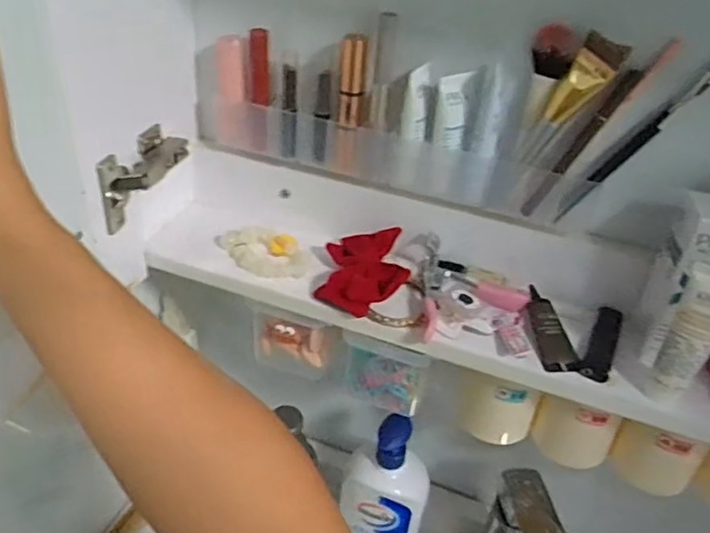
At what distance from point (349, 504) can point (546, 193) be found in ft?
1.329

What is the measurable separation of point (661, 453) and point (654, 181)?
0.221 meters

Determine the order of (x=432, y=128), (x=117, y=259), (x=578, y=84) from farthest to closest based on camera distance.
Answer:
(x=117, y=259), (x=432, y=128), (x=578, y=84)

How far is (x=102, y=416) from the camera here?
274 mm

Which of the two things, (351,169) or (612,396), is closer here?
(612,396)

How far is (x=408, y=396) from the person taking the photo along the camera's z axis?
0.533 meters

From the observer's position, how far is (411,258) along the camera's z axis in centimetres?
54.8

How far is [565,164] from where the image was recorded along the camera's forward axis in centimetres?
46.9

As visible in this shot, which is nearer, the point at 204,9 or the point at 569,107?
the point at 569,107

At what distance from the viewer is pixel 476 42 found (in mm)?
461

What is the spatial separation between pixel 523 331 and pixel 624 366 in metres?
0.074

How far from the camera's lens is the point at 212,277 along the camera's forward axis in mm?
524

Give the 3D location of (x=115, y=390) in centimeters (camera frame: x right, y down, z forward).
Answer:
(-10.5, 5.4, 27.3)

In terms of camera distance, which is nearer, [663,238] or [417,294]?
[663,238]

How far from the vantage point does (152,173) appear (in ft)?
1.621

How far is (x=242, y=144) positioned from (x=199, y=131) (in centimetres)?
5.7

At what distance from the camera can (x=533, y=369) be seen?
1.532 ft

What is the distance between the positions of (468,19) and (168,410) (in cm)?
34.4

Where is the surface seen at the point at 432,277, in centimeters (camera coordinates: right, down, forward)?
(6.2, 0.9, 51.4)

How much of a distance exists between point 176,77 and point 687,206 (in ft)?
1.317

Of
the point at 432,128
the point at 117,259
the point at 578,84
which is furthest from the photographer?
the point at 117,259

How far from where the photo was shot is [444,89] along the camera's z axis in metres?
0.467

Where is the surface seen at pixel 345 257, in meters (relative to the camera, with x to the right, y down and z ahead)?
(-0.008, -0.008, 0.529)
